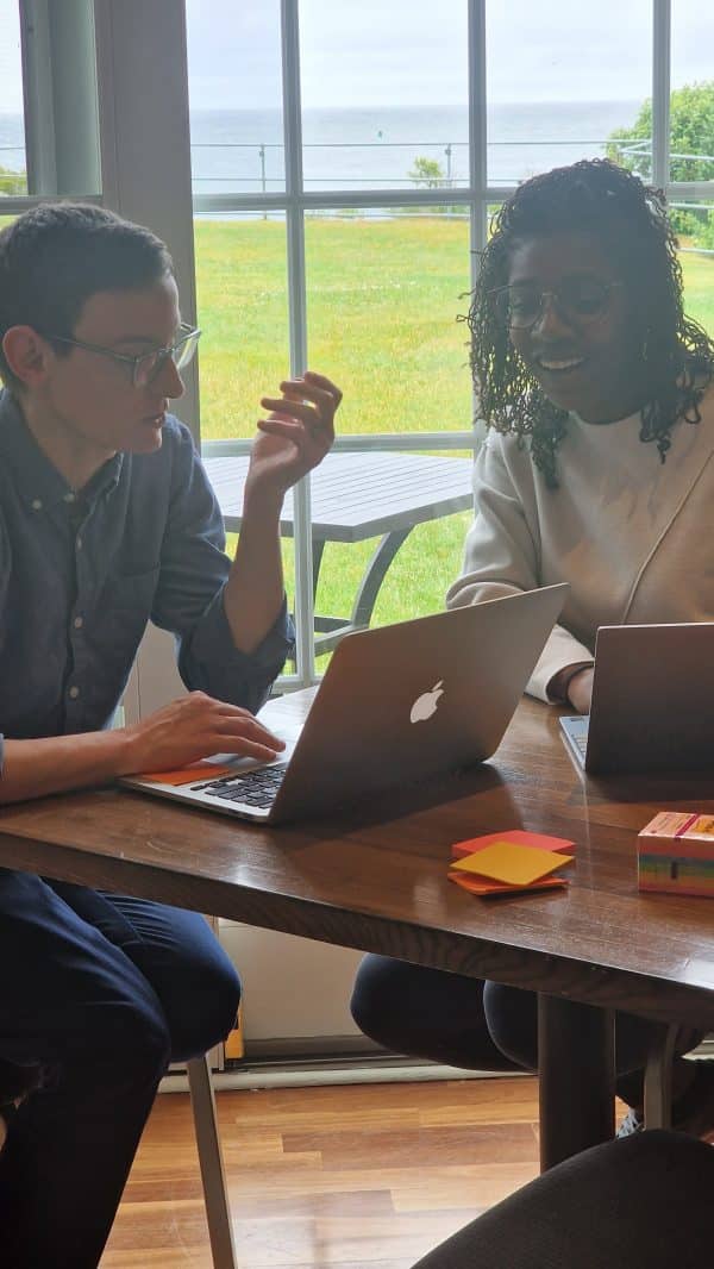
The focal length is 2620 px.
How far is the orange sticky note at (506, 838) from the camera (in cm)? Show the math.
Edge pixels: (452, 846), (573, 842)
Real size ≈ 11.6 cm
Size in pixels = √((573 - 452)² + (846 - 842)²) = 121 px
Distance = focal length · real size / size in pixels = 2620 · 11.6 / 121 = 251.2 cm
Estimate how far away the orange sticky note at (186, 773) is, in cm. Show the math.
Edge pixels: (141, 782), (225, 764)
Real size ≈ 9.0 cm
Size in pixels = √((225 - 141)² + (782 - 764)²) = 86 px
Distance = focal length · real size / size in pixels = 2620 · 9.0 / 86 = 274.2 cm
